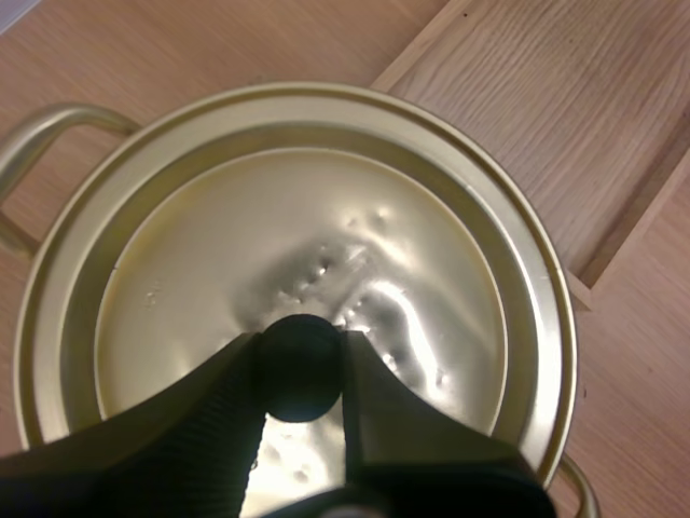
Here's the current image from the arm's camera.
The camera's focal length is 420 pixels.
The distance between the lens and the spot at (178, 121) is 13.3 cm.
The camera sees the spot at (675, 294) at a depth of 24.9 cm.
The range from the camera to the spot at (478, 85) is 23.0 cm.
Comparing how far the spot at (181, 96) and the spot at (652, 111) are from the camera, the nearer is the spot at (181, 96).
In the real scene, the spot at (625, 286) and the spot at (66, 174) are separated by 30.4 cm, point to point.
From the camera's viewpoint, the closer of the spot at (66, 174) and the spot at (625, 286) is the spot at (66, 174).
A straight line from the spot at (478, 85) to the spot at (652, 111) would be 11.4 cm long.
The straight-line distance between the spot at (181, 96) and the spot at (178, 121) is 8.7 cm.
